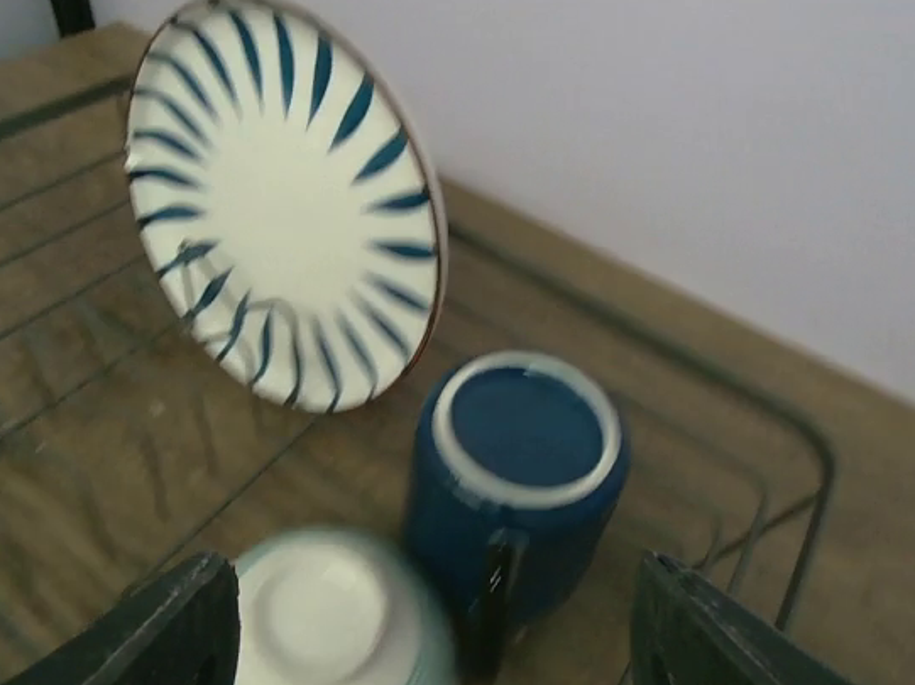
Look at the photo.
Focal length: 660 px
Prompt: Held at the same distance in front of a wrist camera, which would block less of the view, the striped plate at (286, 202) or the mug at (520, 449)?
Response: the mug

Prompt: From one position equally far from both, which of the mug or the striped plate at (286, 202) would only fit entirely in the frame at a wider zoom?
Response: the striped plate

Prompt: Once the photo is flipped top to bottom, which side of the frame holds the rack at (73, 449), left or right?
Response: left

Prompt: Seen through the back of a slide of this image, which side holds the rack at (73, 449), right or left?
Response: right

